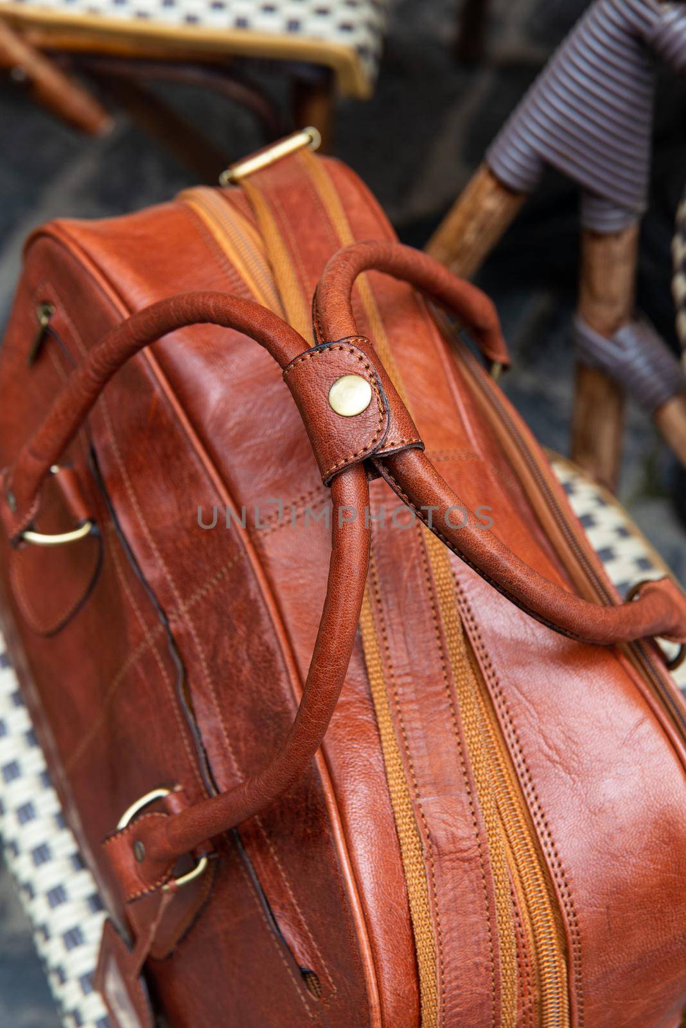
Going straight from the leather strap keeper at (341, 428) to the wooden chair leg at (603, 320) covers 33.9 cm.
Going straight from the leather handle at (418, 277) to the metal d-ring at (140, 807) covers 29.2 cm.
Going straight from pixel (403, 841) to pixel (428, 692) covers 6.7 cm.
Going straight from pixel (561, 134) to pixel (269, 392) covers 23.9 cm.
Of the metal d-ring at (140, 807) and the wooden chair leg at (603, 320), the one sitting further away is the wooden chair leg.
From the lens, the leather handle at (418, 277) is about 68.9 cm away.
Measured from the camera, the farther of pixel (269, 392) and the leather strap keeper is pixel (269, 392).
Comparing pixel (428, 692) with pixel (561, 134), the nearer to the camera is pixel (428, 692).
